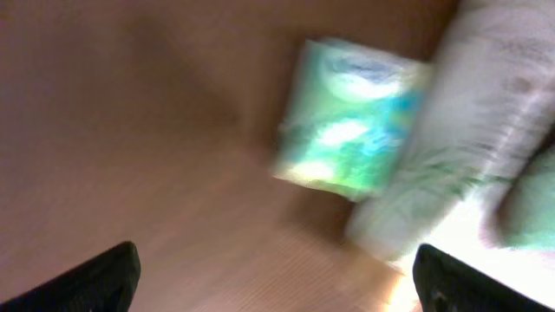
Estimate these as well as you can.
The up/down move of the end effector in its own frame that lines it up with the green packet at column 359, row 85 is 44 mm up.
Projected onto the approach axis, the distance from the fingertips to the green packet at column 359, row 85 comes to 73 mm.
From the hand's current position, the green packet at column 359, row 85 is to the right.
